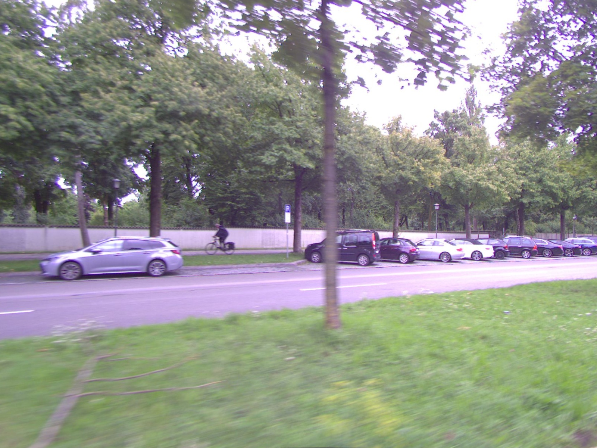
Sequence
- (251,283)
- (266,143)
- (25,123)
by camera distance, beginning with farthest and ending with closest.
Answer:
(266,143) > (25,123) > (251,283)

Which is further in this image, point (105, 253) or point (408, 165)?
point (408, 165)

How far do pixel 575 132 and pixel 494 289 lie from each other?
3737 millimetres

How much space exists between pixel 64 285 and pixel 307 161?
35.4ft

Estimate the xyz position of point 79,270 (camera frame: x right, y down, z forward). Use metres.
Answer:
(-7.65, 1.56, 13.45)

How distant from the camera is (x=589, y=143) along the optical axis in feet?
28.2

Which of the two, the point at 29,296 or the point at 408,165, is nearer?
the point at 29,296

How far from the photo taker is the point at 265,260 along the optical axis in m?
18.4

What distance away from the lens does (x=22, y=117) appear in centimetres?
1280

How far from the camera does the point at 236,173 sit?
24.3m

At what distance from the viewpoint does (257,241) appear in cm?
3267

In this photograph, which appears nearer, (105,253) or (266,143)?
(105,253)

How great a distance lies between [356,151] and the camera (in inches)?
747

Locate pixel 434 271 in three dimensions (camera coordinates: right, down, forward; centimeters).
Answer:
(536, 181, 1404)

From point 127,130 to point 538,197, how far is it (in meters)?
31.6

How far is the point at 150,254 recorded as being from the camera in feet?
46.6

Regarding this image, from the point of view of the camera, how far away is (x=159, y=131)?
14531mm

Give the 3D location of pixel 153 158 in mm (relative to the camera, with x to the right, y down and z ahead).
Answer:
(-7140, -3126, 18778)

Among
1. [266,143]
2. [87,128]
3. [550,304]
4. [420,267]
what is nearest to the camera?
[550,304]

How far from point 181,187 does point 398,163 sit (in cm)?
2787

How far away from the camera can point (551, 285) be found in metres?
8.31

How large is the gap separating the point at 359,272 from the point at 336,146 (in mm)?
7463

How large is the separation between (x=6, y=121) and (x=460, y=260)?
2142cm
